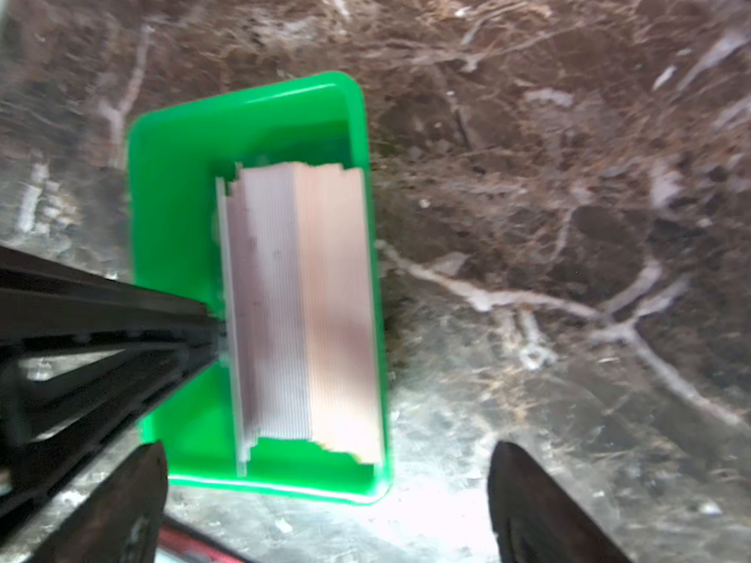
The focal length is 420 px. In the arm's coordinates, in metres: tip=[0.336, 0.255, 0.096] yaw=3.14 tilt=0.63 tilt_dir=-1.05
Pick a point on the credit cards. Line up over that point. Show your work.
Credit cards: at (301, 304)
Spot straight below the gripper: (361, 412)
Error right in the picture ≈ -0.019 m
Error up in the picture ≈ 0.030 m
Picture right, in the arm's axes = (cos(yaw), sin(yaw)) = (cos(3.14), sin(3.14)) = (-1.000, 0.002)
Picture up, in the arm's axes = (-sin(yaw), cos(yaw)) = (-0.002, -1.000)
Move = error right × picture right + error up × picture up = -0.019 × (-1.000, 0.002) + 0.030 × (-0.002, -1.000) = (0.019, -0.030) m
New position = tip + move = (0.336, 0.255) + (0.019, -0.030) = (0.355, 0.225) m
Length of the move = √(0.019² + (-0.030)²) = 0.036 m
Lined up already (within 0.02 m)? 0.036 ≥ 0.02, so no
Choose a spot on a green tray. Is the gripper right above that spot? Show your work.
Green tray: at (177, 203)
Spot straight below the gripper: (361, 412)
Error right in the picture ≈ -0.084 m
Error up in the picture ≈ 0.066 m
Picture right, in the arm's axes = (cos(yaw), sin(yaw)) = (cos(3.14), sin(3.14)) = (-1.000, 0.002)
Picture up, in the arm's axes = (-sin(yaw), cos(yaw)) = (-0.002, -1.000)
Move = error right × picture right + error up × picture up = -0.084 × (-1.000, 0.002) + 0.066 × (-0.002, -1.000) = (0.084, -0.066) m
New position = tip + move = (0.336, 0.255) + (0.084, -0.066) = (0.420, 0.189) m
Length of the move = √(0.084² + (-0.066)²) = 0.107 m
Lined up (within 0.02 m)? 0.107 ≥ 0.02, so no
